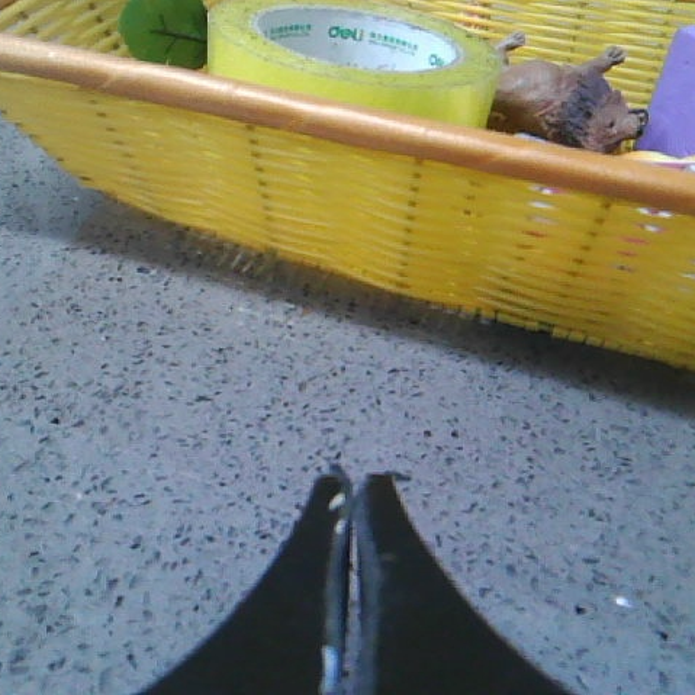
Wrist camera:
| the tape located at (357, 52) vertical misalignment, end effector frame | 75 millimetres up |
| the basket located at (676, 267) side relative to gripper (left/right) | right |
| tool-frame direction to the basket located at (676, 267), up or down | up |
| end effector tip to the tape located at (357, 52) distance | 242 millimetres |
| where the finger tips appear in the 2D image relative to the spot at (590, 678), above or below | above |
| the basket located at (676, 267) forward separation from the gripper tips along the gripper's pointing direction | 68 millimetres |
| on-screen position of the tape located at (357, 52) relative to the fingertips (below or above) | above |
